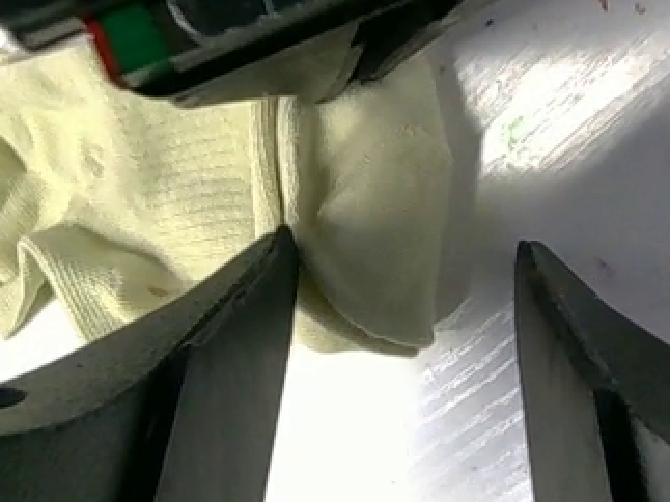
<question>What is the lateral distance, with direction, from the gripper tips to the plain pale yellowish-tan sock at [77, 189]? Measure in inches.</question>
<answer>left: 2.9 inches</answer>
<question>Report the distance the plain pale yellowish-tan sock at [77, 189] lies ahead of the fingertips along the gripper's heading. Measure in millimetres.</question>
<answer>roughly 25 millimetres</answer>
